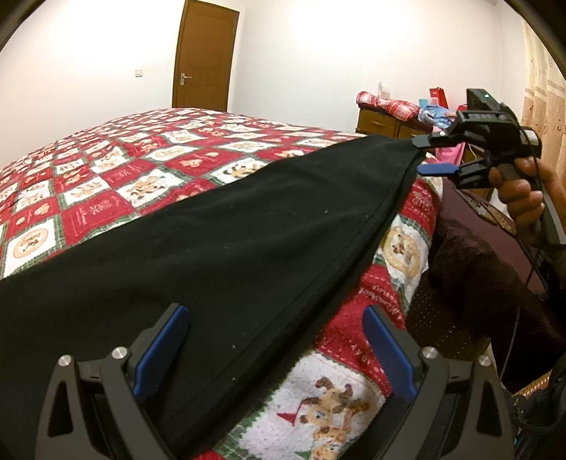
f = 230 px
Could you estimate how far the spot at pixel (381, 270) is from the camera, in mm? Roughly 154 mm.
In this image, which is closer: the spot at pixel (342, 346) or the spot at pixel (410, 207)? The spot at pixel (342, 346).
Which is nearer in depth, the spot at pixel (86, 174) or the spot at pixel (385, 95)? The spot at pixel (86, 174).
How far is the spot at pixel (342, 280) from me, looking through this camera, in mm? Roughly 139 mm.
Has the spot at pixel (130, 106) got more than 900 mm of space between it and the camera? True or false? True.
